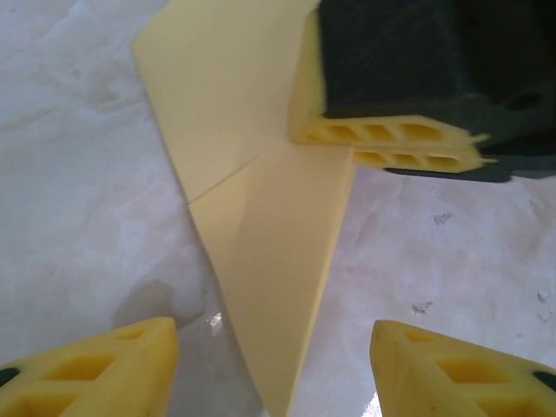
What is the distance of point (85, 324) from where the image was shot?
0.424ft

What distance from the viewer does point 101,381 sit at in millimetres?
60

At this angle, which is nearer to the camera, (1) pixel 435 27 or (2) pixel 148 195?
(1) pixel 435 27

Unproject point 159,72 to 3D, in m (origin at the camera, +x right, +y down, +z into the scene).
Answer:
(-0.057, -0.070, 0.171)

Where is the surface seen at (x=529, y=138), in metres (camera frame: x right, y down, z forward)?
(0.056, -0.016, 0.073)

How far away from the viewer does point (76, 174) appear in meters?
0.148

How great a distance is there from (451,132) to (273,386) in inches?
4.23

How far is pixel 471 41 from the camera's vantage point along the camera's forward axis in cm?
6.3

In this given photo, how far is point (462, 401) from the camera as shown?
0.180 ft

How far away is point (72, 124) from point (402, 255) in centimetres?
17.2

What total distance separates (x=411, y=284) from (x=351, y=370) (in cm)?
5.4

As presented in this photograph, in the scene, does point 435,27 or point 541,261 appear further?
point 541,261

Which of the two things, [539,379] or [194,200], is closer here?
[539,379]

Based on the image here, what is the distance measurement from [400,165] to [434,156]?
11 millimetres

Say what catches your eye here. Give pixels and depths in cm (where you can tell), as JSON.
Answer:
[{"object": "paper plane", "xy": [261, 234]}, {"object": "desk", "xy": [69, 174], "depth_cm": 14.7}]

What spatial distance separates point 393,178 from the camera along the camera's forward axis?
193 millimetres

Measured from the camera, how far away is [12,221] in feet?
0.442

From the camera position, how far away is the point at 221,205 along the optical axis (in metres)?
0.147
